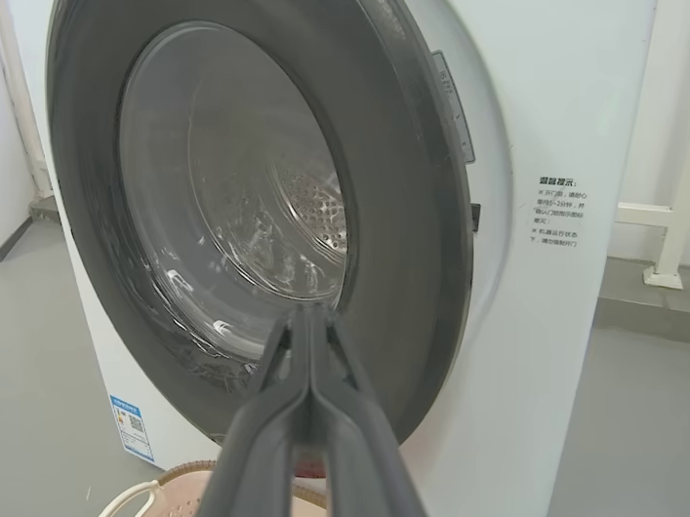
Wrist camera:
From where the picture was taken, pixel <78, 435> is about 81.8 centimetres away.
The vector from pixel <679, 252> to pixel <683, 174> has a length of 17.3 centimetres.
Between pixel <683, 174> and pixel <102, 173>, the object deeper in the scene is pixel <683, 174>.
